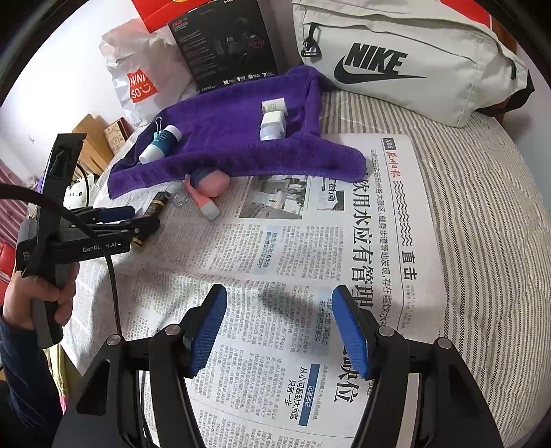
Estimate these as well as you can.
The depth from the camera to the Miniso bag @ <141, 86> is 31.6 centimetres.
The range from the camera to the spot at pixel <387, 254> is 14.4 centimetres.
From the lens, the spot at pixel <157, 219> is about 21.7 centimetres away.
